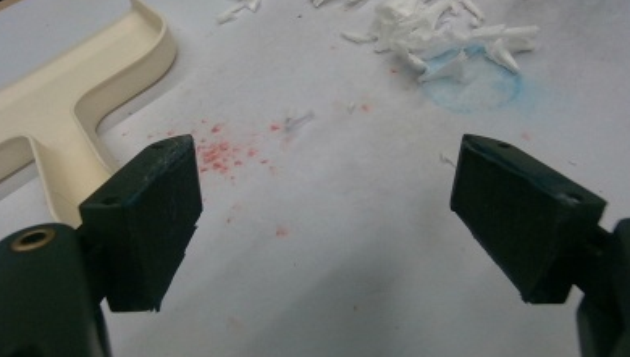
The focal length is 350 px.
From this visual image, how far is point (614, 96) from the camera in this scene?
15.1 centimetres

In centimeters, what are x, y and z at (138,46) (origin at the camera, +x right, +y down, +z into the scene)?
(-12.3, -9.2, 23.9)

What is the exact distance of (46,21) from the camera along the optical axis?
0.29 metres

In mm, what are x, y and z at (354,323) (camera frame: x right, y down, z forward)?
(13, 49, 118)

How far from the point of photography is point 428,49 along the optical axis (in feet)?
0.58

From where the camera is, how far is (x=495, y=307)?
11.4cm

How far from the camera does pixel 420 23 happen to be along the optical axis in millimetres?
177

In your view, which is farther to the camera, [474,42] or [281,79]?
[281,79]

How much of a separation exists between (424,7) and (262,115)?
0.11 meters

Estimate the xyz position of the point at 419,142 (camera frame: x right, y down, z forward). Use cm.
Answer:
(4.6, -1.6, 15.5)

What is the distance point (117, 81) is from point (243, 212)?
11.6 centimetres

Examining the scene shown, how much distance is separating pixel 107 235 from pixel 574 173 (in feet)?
0.51

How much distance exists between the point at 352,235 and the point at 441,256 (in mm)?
33

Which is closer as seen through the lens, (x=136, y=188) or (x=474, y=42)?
(x=136, y=188)

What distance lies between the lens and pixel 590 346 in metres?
0.07

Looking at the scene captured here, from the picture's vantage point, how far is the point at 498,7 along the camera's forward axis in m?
0.20

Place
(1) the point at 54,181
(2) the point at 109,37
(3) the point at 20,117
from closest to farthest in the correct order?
(1) the point at 54,181, (3) the point at 20,117, (2) the point at 109,37

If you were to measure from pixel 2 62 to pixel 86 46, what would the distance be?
0.08 m

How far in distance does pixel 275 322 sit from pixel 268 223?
39mm

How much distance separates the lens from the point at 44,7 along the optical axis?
31.2 centimetres

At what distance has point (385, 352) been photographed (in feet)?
0.37

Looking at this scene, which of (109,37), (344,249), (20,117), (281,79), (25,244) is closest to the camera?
(25,244)
